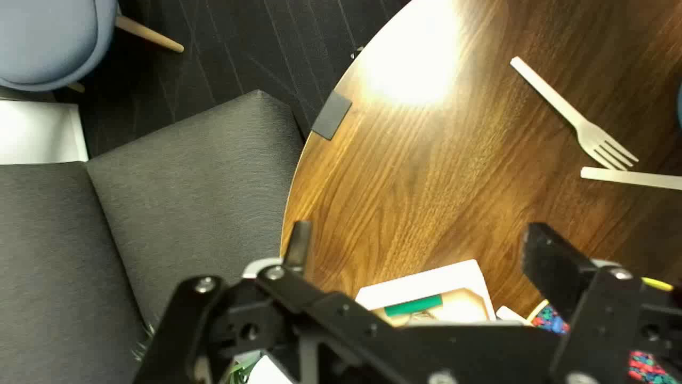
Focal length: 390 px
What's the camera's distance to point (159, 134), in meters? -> Approximately 1.205 meters
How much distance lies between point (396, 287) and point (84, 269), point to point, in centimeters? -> Approximately 110.1 centimeters
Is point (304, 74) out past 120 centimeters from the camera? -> Yes
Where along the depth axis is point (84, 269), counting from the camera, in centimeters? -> Approximately 115.0 centimeters
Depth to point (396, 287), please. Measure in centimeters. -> Approximately 42.3 centimeters
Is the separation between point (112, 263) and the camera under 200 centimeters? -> Yes
